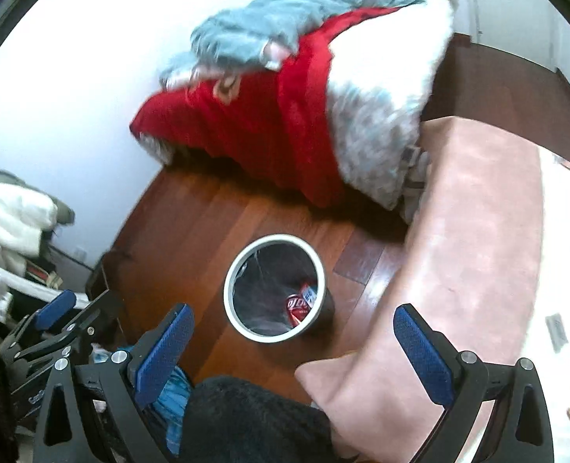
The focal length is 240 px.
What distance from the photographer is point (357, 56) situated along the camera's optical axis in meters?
0.480

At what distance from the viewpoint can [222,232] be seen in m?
1.061

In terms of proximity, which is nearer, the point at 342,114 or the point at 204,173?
the point at 342,114

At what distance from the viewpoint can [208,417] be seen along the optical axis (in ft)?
0.872

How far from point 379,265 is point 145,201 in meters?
1.544

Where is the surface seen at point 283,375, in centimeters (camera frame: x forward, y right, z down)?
(66.6, -0.7, 45.5)

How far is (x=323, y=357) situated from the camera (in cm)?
65.3

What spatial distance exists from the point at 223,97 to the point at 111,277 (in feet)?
4.473

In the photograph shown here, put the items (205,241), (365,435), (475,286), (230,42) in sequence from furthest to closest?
(205,241)
(230,42)
(475,286)
(365,435)

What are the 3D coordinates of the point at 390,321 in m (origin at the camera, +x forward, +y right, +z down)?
(0.254, 0.126, 0.107)

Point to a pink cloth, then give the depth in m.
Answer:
[479,221], 0.252 m

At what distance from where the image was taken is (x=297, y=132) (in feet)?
1.934

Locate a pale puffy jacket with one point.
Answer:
(18, 217)

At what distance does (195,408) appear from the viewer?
28.4cm

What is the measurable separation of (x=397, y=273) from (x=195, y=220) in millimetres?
1079

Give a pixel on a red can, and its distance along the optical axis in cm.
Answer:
(297, 309), 70.2 cm

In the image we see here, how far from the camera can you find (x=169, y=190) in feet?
4.723

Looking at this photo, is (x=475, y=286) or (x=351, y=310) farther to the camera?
(x=351, y=310)

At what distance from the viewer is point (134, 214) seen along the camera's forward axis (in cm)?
146.1

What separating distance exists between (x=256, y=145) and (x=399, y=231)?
0.560 meters
